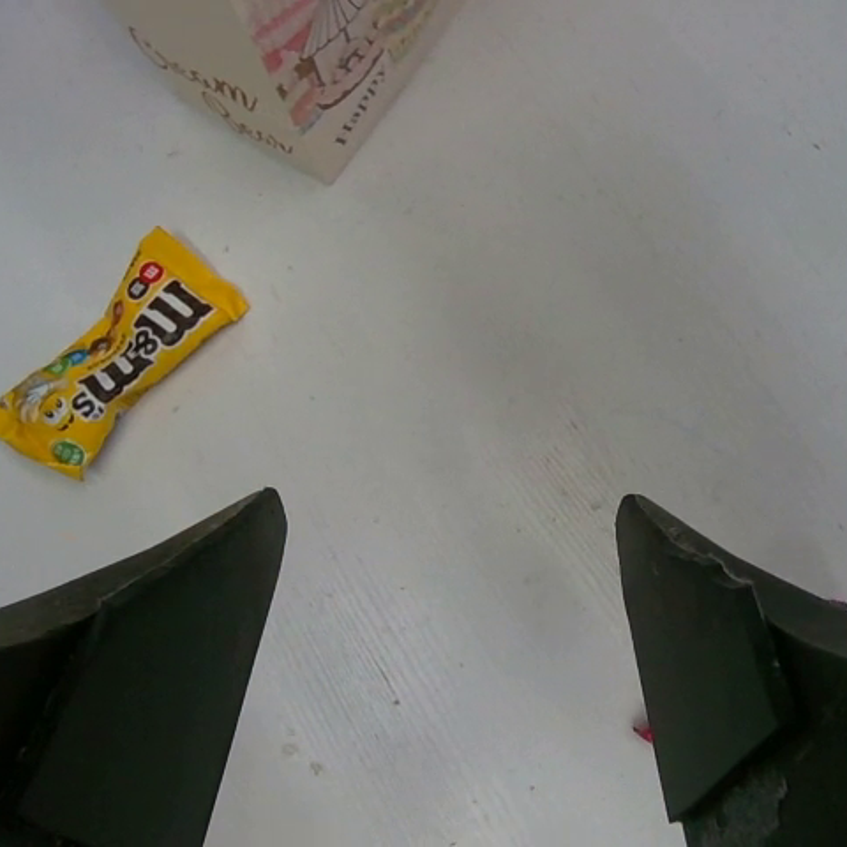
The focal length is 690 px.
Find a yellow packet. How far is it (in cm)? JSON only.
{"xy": [170, 304], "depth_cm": 34.0}
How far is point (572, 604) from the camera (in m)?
0.322
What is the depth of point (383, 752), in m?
0.317
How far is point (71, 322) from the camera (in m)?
0.366
